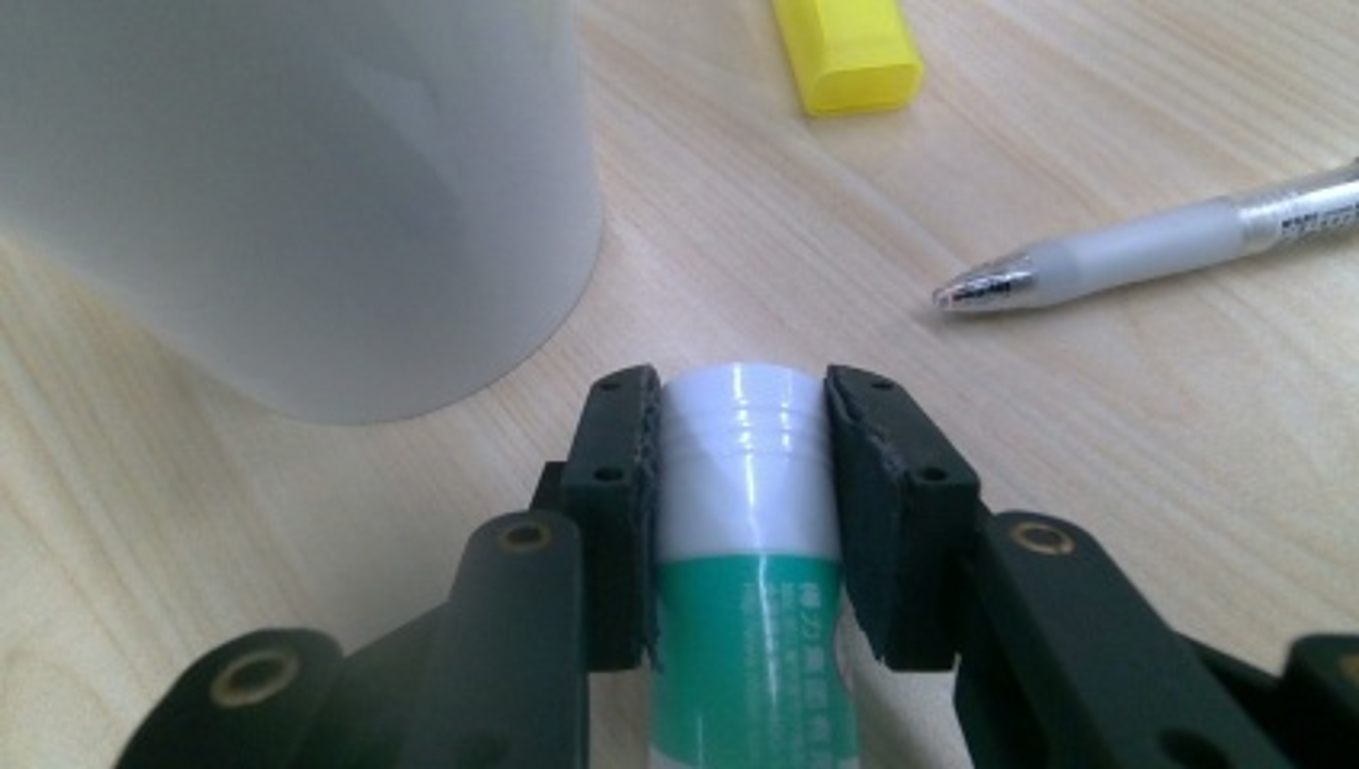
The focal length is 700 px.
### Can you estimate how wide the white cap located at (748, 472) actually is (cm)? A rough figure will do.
2 centimeters

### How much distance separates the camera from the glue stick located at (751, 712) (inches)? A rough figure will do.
3 inches

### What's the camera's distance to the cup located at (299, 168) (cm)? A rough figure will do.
7 centimeters

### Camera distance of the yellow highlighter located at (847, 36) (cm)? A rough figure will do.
14 centimeters

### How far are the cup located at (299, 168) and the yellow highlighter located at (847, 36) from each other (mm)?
110 millimeters

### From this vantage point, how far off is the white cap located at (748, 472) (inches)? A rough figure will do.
3 inches

